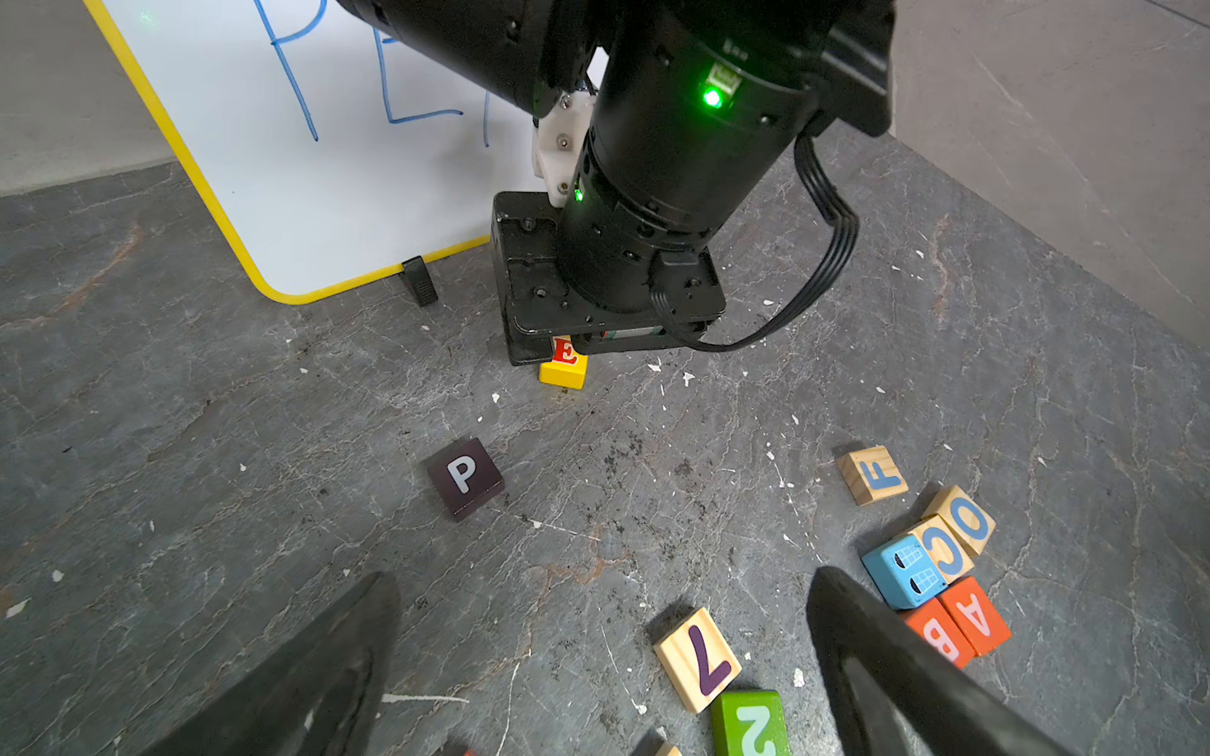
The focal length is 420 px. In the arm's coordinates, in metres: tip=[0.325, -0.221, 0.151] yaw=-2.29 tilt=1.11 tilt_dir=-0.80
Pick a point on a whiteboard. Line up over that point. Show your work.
Whiteboard: at (338, 193)
Where the gripper would land: (561, 650)
Offset right in the picture ≈ -0.147 m
Offset up in the picture ≈ 0.204 m
Picture right, in the arm's axes = (cos(yaw), sin(yaw)) = (cos(-2.29), sin(-2.29)) = (-0.659, -0.752)
Picture up, in the arm's axes = (-sin(yaw), cos(yaw)) = (0.752, -0.659)
Move = offset right × picture right + offset up × picture up = -0.147 × (-0.659, -0.752) + 0.204 × (0.752, -0.659) = (0.250, -0.024) m
Target = tip + move = (0.325, -0.221) + (0.250, -0.024) = (0.575, -0.245) m
Length of the move = √(0.250² + (-0.024)²) = 0.251 m
Lined up already (within 0.02 m)? 0.251 ≥ 0.02, so no
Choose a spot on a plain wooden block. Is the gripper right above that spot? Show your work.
Plain wooden block: at (867, 468)
Where the gripper would land: (561, 650)
Offset right in the picture ≈ 0.190 m
Offset up in the picture ≈ 0.092 m
Picture right, in the arm's axes = (cos(yaw), sin(yaw)) = (cos(-2.29), sin(-2.29)) = (-0.659, -0.752)
Picture up, in the arm's axes = (-sin(yaw), cos(yaw)) = (0.752, -0.659)
Move = offset right × picture right + offset up × picture up = 0.190 × (-0.659, -0.752) + 0.092 × (0.752, -0.659) = (-0.056, -0.204) m
Target = tip + move = (0.325, -0.221) + (-0.056, -0.204) = (0.269, -0.425) m
Length of the move = √((-0.056)² + (-0.204)²) = 0.212 m
Lined up (within 0.02 m)? 0.212 ≥ 0.02, so no
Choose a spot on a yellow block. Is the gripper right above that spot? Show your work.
Yellow block: at (564, 371)
Where the gripper would land: (561, 650)
Offset right in the picture ≈ -0.007 m
Offset up in the picture ≈ 0.137 m
Picture right, in the arm's axes = (cos(yaw), sin(yaw)) = (cos(-2.29), sin(-2.29)) = (-0.659, -0.752)
Picture up, in the arm's axes = (-sin(yaw), cos(yaw)) = (0.752, -0.659)
Move = offset right × picture right + offset up × picture up = -0.007 × (-0.659, -0.752) + 0.137 × (0.752, -0.659) = (0.108, -0.085) m
Target = tip + move = (0.325, -0.221) + (0.108, -0.085) = (0.433, -0.306) m
Length of the move = √(0.108² + (-0.085)²) = 0.137 m
Lined up (within 0.02 m)? 0.137 ≥ 0.02, so no
